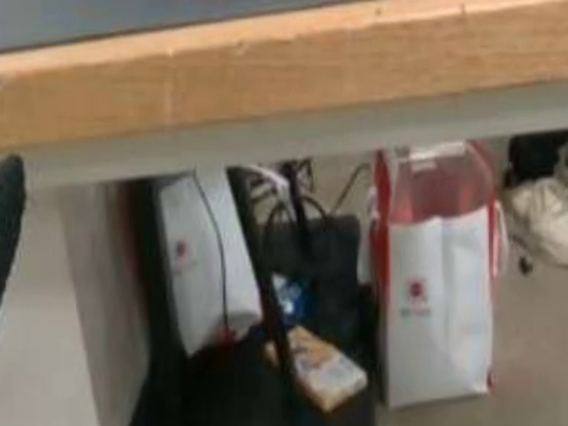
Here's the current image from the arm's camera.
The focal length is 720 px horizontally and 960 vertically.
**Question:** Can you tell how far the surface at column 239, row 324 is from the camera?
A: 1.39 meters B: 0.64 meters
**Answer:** A

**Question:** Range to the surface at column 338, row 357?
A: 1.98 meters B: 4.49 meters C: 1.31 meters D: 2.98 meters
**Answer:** C

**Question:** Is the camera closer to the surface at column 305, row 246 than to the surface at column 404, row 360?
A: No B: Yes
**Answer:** A

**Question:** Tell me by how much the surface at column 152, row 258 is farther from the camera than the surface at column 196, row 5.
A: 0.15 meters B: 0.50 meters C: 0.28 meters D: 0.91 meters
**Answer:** D

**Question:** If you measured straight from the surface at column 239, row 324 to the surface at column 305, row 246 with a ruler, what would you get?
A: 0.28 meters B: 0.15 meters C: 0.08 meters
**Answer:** A

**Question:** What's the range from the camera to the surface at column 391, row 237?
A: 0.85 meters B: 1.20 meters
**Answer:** B

